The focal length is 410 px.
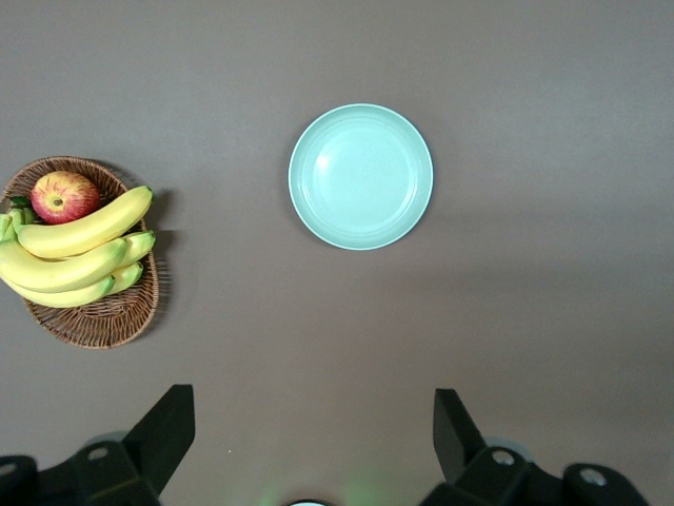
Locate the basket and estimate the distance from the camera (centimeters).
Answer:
(110, 320), 61.7 centimeters

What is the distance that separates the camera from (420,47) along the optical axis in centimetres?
55.1

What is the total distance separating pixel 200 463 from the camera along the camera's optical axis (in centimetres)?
68.4

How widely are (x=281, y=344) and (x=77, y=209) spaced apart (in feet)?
1.113

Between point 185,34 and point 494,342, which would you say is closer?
point 185,34

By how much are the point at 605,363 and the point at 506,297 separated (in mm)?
200

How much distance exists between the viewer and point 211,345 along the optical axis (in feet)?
2.098

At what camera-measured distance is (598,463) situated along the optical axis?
2.228 ft

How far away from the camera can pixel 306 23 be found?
0.544 m

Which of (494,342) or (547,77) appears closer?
(547,77)

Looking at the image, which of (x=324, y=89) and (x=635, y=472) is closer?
(x=324, y=89)

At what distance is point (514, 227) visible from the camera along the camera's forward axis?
604 millimetres

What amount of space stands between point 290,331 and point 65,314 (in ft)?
1.106

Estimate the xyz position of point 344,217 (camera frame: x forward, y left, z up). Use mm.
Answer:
(593, -7, 58)

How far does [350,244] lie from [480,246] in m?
0.197

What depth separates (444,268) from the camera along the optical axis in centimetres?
61.6

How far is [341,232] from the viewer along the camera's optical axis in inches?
23.28

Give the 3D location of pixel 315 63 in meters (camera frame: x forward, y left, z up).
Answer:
(0.555, 0.034, 0.264)
